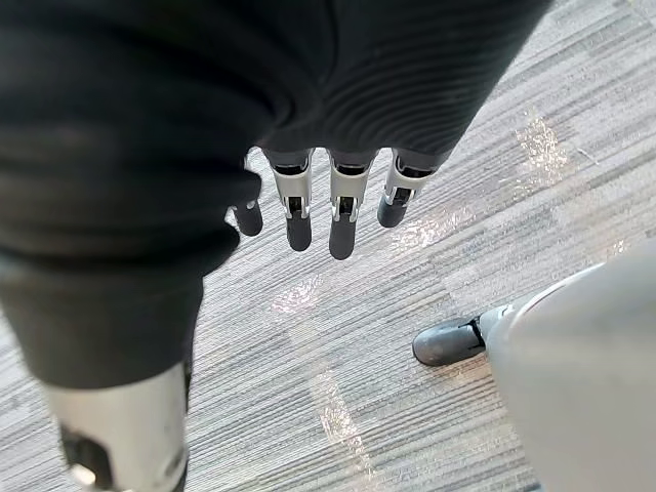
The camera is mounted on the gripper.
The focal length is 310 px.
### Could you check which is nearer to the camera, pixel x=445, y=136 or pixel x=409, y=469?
Pixel x=445, y=136

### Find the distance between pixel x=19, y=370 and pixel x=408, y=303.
102.4 cm

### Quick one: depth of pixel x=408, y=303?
54.1 cm

